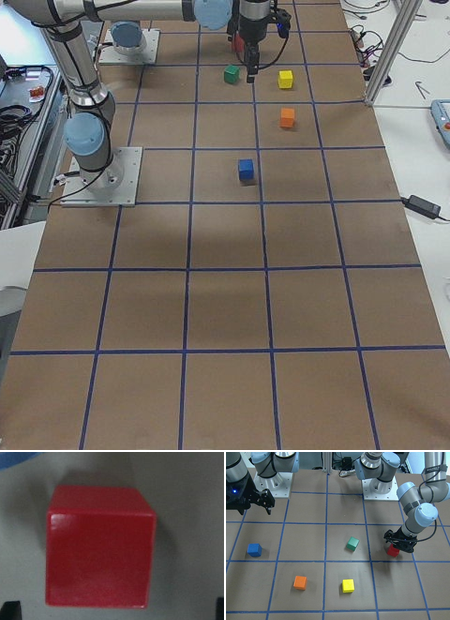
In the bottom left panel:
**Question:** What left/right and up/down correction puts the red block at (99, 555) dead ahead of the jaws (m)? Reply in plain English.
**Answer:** Needs 0.01 metres to the left and 0.03 metres up to point at the red block at (99, 555).

